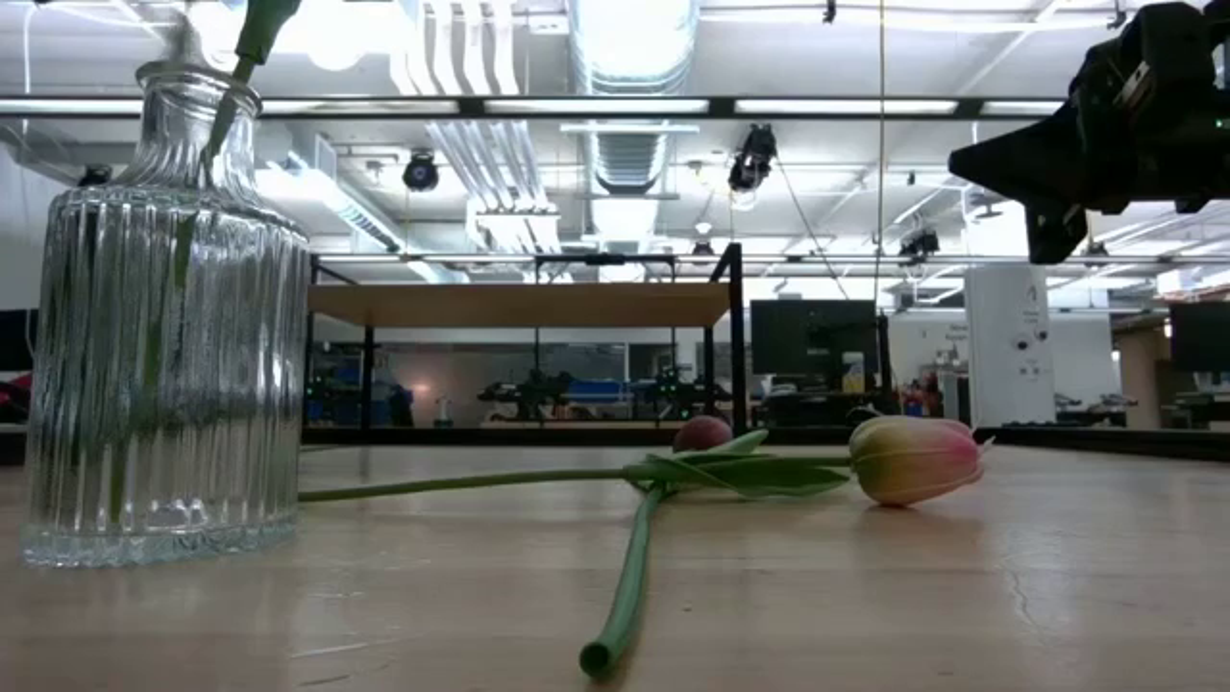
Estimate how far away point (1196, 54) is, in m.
0.31
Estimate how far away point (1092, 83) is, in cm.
42.5
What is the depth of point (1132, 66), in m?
0.39
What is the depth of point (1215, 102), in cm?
37.2
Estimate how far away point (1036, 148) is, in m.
0.40
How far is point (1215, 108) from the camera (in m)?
0.37
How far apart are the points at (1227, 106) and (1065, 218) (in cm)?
10.0
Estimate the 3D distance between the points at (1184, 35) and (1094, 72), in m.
0.11
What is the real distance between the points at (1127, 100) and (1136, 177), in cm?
4.8
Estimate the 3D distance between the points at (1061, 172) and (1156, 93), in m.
0.07
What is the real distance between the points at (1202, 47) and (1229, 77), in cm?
11.7
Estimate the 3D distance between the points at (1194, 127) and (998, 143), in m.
0.10
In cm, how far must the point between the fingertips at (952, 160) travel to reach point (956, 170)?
0.7
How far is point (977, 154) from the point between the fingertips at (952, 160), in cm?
1.5
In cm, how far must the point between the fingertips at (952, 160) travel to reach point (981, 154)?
1.8
